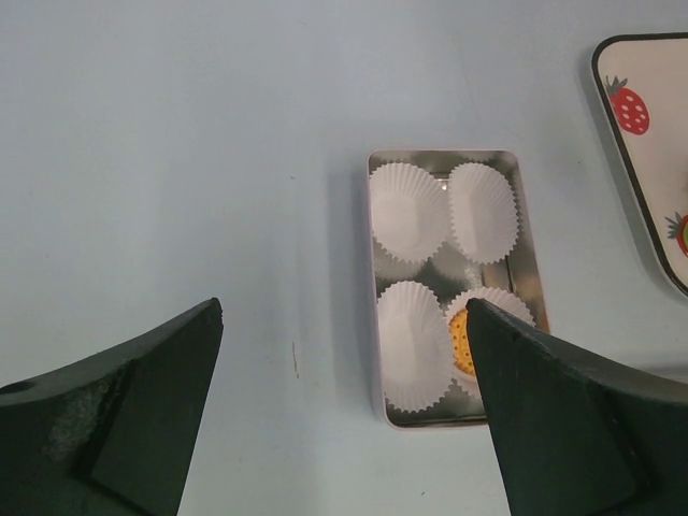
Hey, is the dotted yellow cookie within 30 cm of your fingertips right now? Yes
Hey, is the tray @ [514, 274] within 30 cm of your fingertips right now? Yes
